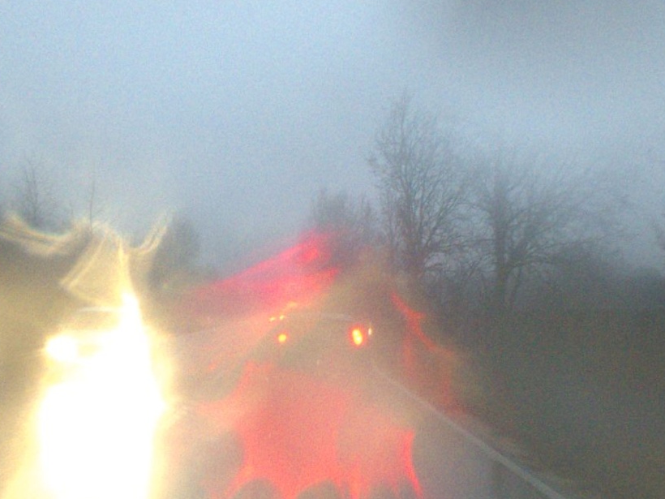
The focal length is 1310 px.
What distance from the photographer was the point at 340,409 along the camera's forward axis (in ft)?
62.8

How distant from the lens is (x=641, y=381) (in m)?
22.6

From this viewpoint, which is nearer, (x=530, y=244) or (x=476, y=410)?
(x=476, y=410)

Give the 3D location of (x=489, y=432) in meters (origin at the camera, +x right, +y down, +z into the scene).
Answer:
(2.07, 2.31, 17.23)

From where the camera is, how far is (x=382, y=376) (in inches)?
757

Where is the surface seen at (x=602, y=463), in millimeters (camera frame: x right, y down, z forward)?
(2850, 2148, 13731)

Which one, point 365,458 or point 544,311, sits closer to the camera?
point 365,458

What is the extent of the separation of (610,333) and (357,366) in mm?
11475

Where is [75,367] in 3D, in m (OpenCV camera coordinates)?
(-5.39, 2.36, 27.35)

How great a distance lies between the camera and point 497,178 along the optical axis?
34629 mm

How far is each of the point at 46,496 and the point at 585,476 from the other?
4.96 metres

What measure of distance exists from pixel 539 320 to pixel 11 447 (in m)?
20.6

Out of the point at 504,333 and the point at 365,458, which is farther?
the point at 504,333

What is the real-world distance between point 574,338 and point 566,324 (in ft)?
1.25

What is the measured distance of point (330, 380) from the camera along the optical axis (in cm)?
1917

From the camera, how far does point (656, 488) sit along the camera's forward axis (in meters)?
11.4

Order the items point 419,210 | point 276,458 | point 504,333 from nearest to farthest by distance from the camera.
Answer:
point 276,458, point 504,333, point 419,210

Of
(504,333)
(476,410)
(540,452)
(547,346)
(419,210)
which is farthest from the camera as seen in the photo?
(419,210)

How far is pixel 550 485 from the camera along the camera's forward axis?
1190 centimetres

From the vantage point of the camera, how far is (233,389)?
19.2 metres

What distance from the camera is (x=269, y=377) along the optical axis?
19.1 m

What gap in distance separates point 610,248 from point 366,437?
1574 cm

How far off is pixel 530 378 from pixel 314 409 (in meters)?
16.0
